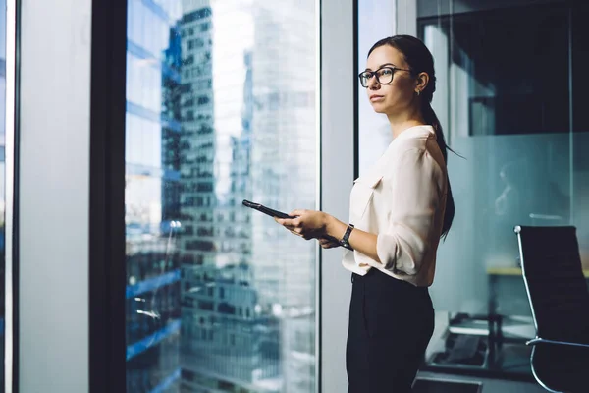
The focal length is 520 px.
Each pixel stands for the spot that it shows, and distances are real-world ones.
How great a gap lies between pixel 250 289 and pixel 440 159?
93 centimetres

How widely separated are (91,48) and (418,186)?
0.80 metres

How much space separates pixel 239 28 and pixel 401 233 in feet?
3.41

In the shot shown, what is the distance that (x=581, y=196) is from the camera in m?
3.93

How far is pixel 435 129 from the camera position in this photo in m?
1.50

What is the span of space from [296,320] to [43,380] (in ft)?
4.50

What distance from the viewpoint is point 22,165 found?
3.47ft

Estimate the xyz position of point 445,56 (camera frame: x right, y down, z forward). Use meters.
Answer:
(1.25, -1.16, 4.33)

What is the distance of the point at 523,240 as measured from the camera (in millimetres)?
2910

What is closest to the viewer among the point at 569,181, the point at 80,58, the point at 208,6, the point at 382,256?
the point at 80,58

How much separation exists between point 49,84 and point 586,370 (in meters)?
2.51

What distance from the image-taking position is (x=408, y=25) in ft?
12.7

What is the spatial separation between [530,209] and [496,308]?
83cm

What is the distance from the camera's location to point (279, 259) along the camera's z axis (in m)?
2.18

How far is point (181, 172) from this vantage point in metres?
1.50

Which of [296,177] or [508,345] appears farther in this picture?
[508,345]

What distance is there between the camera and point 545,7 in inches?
163

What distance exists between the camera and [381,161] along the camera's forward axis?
4.66 feet

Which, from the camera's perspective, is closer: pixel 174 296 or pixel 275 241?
pixel 174 296

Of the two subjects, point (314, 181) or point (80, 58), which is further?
point (314, 181)

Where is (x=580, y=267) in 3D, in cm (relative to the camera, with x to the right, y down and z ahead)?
(162, 40, 296)

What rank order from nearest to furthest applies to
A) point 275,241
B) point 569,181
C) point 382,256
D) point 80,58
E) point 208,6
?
1. point 80,58
2. point 382,256
3. point 208,6
4. point 275,241
5. point 569,181

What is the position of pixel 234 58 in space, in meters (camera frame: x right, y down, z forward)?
(-0.22, -0.49, 1.87)
